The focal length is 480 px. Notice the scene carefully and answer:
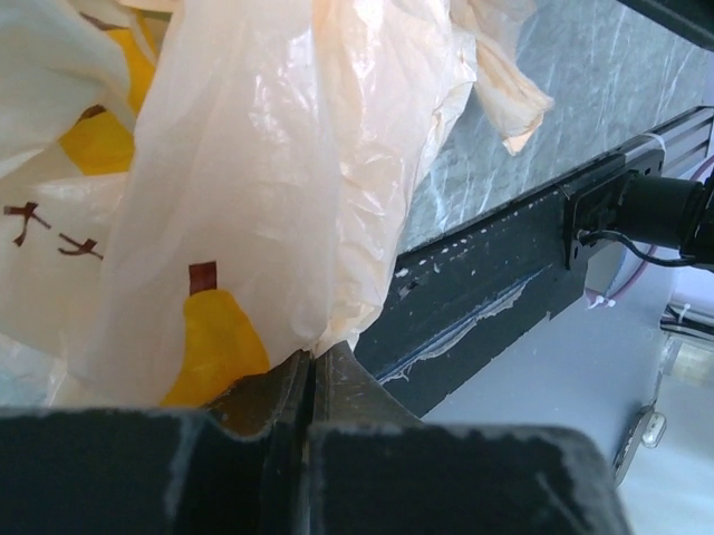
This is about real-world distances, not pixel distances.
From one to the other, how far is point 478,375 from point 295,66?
0.32 m

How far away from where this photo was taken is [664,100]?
51.0 centimetres

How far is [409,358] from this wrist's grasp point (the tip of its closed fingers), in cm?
17.3

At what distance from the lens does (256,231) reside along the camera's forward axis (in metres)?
0.11

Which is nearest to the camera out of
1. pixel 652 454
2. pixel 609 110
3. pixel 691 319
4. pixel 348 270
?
pixel 348 270

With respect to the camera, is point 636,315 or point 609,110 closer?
point 609,110

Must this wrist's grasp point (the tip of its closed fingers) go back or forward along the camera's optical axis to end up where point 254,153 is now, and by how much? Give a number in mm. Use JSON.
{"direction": "back", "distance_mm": 39}

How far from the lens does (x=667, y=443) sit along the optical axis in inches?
35.66

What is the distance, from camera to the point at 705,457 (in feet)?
2.84

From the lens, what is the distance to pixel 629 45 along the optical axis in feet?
1.38

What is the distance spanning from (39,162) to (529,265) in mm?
344

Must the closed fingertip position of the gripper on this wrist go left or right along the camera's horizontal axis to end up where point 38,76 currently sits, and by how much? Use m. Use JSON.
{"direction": "left", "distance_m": 0.081}

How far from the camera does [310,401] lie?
0.291ft

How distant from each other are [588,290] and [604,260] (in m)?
0.04

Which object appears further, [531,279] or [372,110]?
[531,279]

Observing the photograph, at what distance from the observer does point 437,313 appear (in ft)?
1.06

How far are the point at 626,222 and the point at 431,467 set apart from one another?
486 mm

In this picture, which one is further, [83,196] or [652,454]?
[652,454]

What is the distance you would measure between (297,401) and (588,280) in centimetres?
46.8

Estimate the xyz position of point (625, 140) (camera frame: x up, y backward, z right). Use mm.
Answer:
(122, -469, 258)

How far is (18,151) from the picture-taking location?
5.45 inches

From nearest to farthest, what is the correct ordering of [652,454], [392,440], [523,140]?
[392,440] < [523,140] < [652,454]

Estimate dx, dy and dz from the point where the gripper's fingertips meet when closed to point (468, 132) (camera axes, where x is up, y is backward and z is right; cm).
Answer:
(10.2, -15.0, 7.9)

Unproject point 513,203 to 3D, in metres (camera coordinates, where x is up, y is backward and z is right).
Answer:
(0.049, -0.375, 0.120)

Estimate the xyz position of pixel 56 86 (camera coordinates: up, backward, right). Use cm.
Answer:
(5.4, -13.9, -8.9)

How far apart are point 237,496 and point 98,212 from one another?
0.408 feet

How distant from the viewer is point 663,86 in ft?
1.64
